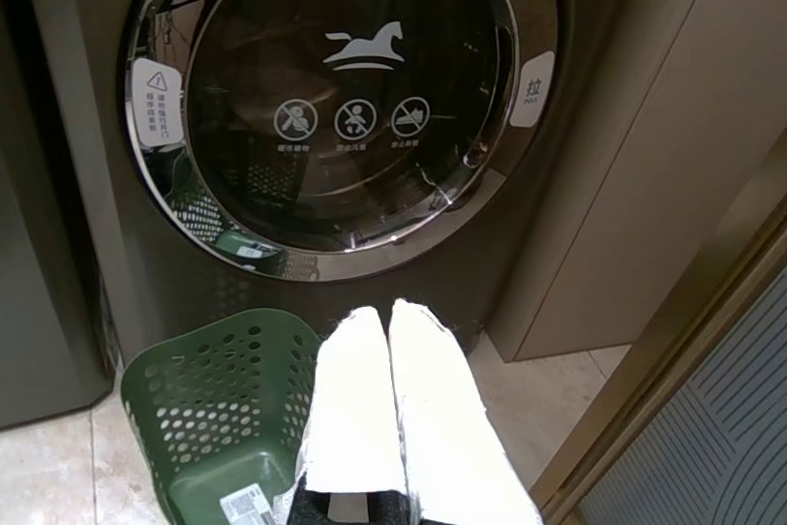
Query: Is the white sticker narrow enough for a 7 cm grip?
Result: yes
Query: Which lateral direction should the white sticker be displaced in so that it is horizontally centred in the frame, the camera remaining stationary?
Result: right
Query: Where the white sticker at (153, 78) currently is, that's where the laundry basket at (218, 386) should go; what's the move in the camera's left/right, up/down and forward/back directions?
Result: 1.8 cm to the left; 34.0 cm up; 28.4 cm back
